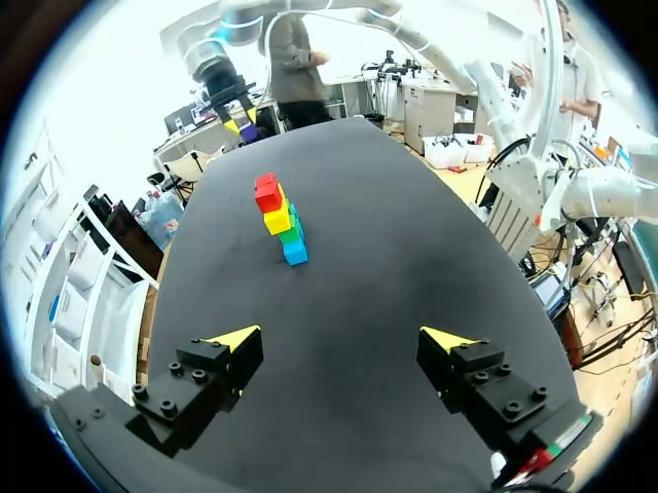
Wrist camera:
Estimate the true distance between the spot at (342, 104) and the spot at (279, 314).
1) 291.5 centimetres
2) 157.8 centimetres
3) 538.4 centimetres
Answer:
1
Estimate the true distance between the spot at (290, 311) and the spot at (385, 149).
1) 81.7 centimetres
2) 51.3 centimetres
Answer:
2
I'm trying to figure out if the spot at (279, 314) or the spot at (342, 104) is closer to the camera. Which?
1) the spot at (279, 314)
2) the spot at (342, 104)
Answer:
1
